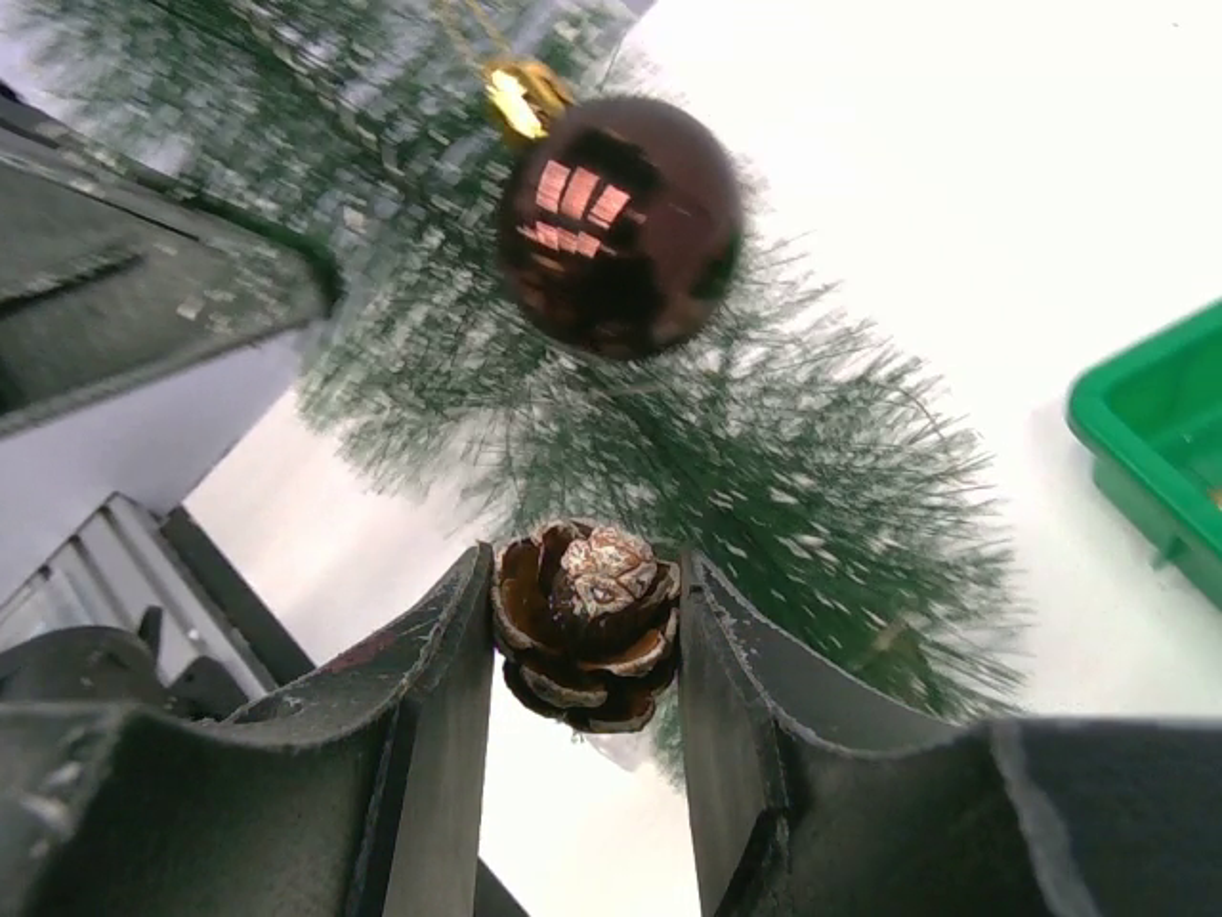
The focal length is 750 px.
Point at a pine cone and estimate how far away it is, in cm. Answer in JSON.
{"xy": [583, 597], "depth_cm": 12.5}
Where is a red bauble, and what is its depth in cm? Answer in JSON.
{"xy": [621, 209], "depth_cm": 10.9}
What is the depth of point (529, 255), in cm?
11.4
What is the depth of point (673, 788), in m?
0.322
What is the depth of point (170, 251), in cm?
14.6
